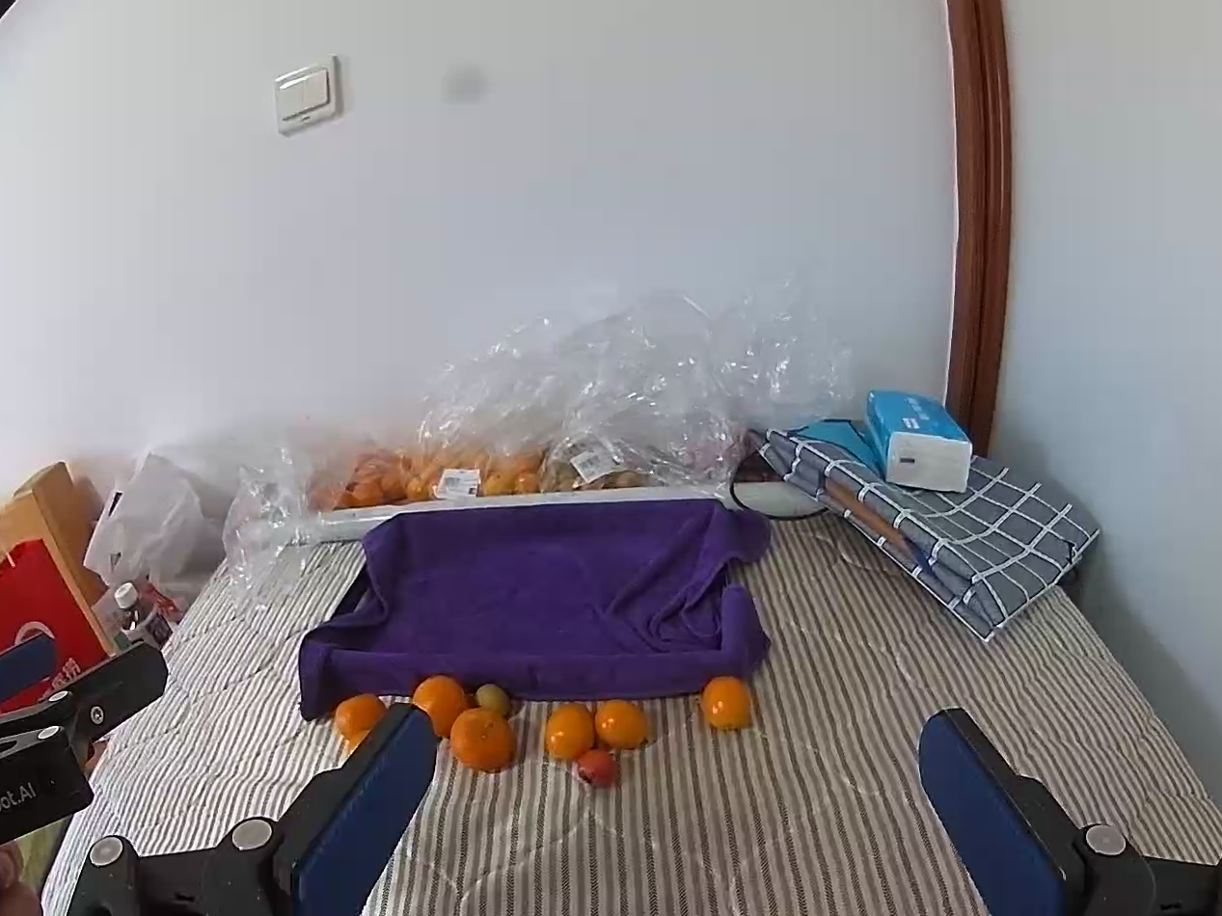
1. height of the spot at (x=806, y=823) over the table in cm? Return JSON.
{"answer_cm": 0}
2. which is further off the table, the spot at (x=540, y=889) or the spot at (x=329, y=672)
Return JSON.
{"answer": "spot at (x=329, y=672)"}
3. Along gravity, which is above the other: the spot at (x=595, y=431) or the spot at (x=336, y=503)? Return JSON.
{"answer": "spot at (x=595, y=431)"}
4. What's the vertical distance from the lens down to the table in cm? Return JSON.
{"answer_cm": 31}
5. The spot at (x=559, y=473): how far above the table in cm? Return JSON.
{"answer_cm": 3}
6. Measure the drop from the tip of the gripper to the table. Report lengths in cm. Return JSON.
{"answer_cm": 21}
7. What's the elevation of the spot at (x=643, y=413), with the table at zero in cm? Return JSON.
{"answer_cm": 8}
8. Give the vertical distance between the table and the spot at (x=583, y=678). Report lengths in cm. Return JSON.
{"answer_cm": 2}
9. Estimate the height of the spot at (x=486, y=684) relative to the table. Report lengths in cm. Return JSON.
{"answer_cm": 2}
